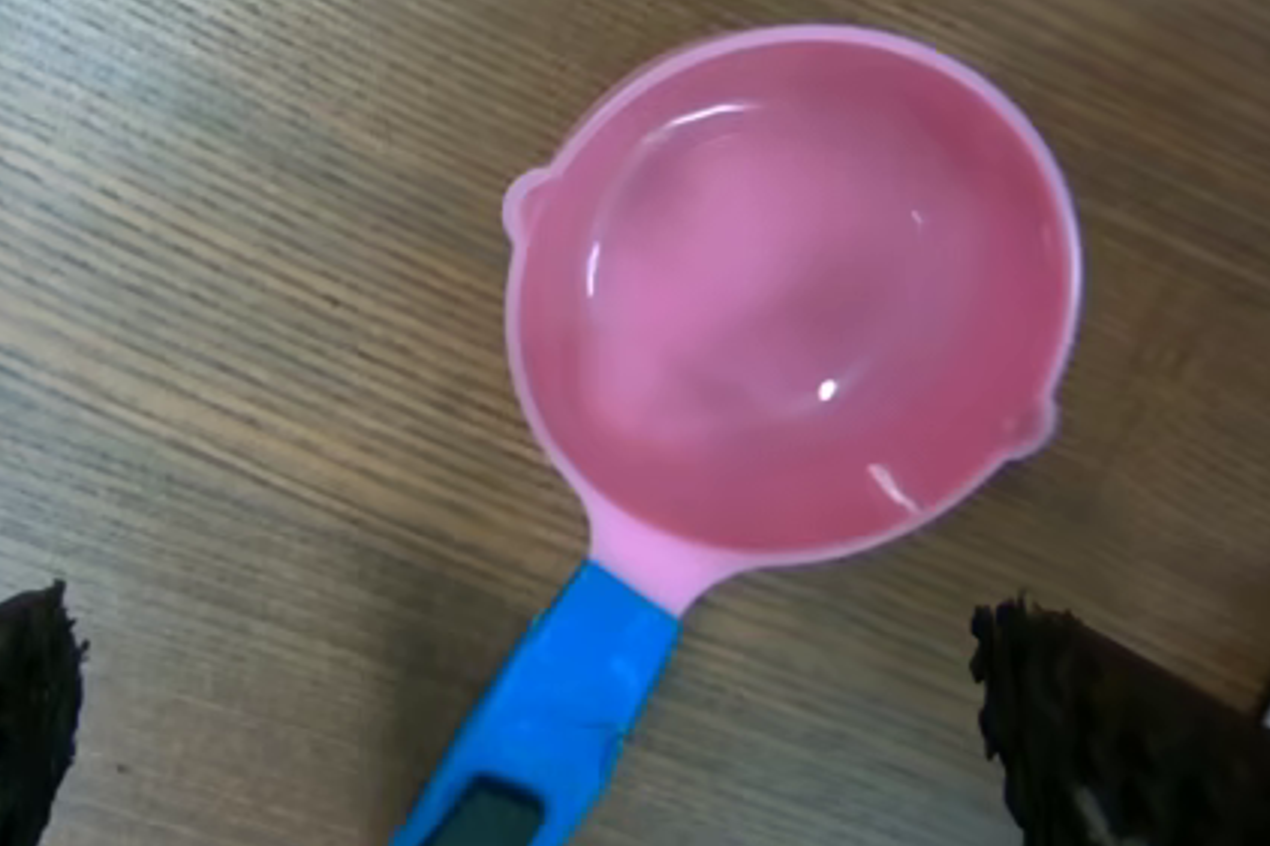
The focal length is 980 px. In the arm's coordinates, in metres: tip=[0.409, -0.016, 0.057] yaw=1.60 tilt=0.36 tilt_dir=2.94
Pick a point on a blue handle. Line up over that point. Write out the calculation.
Blue handle: at (522, 778)
Going straight down, the gripper lands at: (512, 469)
Offset right in the image ≈ 0.002 m
Offset up in the image ≈ -0.044 m
Image right, in the arm's axes = (cos(yaw), sin(yaw)) = (cos(1.60), sin(1.60)) = (-0.029, 1.000)
Image up, in the arm's axes = (-sin(yaw), cos(yaw)) = (-1.000, -0.029)
Move = offset right × image right + offset up × image up = 0.002 × (-0.029, 1.000) + (-0.044) × (-1.000, -0.029) = (0.044, 0.003) m
New position = tip + move = (0.409, -0.016) + (0.044, 0.003) = (0.453, -0.013) m
Length of the move = √(0.044² + 0.003²) = 0.044 m
Already lined up (within 0.02 m)? 0.044 ≥ 0.02, so no
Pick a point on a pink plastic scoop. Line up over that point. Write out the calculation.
Pink plastic scoop: at (796, 293)
Going straight down, the gripper lands at: (512, 469)
Offset right in the image ≈ 0.044 m
Offset up in the image ≈ 0.031 m
Image right, in the arm's axes = (cos(yaw), sin(yaw)) = (cos(1.60), sin(1.60)) = (-0.029, 1.000)
Image up, in the arm's axes = (-sin(yaw), cos(yaw)) = (-1.000, -0.029)
Move = offset right × image right + offset up × image up = 0.044 × (-0.029, 1.000) + 0.031 × (-1.000, -0.029) = (-0.032, 0.043) m
New position = tip + move = (0.409, -0.016) + (-0.032, 0.043) = (0.377, 0.027) m
Length of the move = √((-0.032)² + 0.043²) = 0.054 m
Already lined up (within 0.02 m)? 0.054 ≥ 0.02, so no
